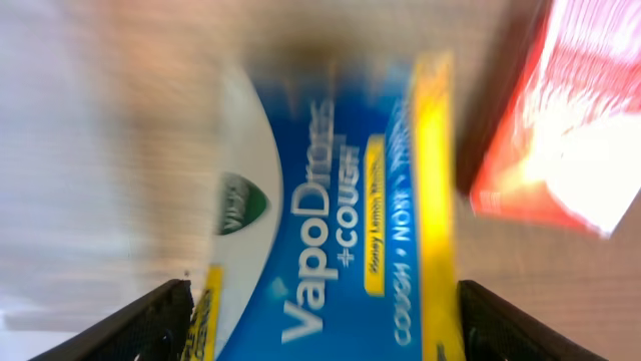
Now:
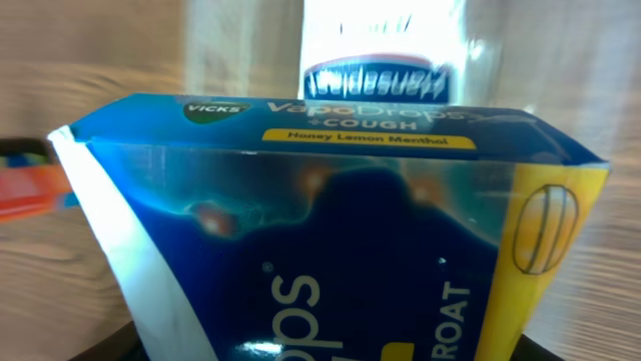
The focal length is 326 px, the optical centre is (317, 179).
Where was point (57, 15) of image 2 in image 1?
out of view
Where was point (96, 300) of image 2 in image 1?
out of view
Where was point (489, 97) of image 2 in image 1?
out of view
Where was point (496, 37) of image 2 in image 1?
out of view
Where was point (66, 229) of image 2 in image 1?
out of view
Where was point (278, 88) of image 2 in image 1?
out of view
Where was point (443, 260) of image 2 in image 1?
moved
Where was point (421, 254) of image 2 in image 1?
moved
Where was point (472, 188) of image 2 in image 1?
moved
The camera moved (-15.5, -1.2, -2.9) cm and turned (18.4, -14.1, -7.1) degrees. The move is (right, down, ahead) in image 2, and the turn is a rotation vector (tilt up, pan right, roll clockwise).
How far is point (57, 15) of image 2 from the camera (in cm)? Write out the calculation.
In image 1: out of view, so can't triangulate
Estimated depth ≈ 26.4 cm
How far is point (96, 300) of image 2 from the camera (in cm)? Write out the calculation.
In image 1: out of view, so can't triangulate
Estimated depth ≈ 29.1 cm
